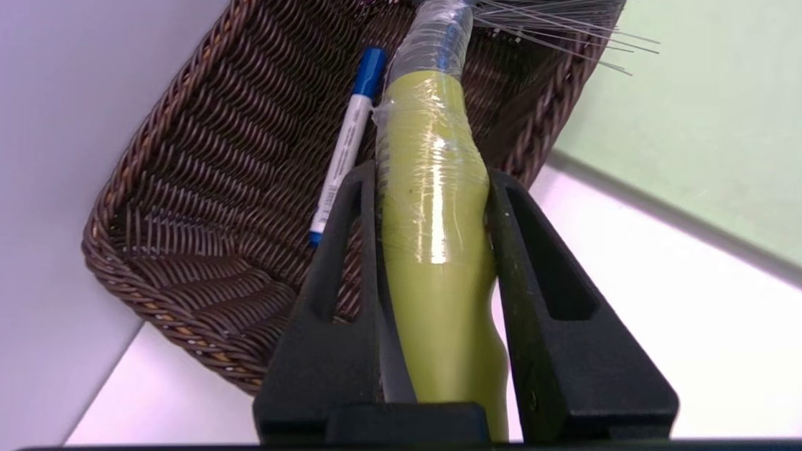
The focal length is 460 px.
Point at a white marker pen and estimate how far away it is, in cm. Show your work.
Location: (373, 57)
Endpoints: (317, 245), (377, 47)
Span in the image = sqrt((377 - 317)^2 + (245 - 47)^2) = 207 px
Physical span ≈ 14.6 cm
Distance = focal length * physical span / span in the image = 460 * 14.6 / 207 = 32.4 cm
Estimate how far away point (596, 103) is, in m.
0.33
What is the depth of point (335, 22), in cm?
33.7
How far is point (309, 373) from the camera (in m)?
0.07
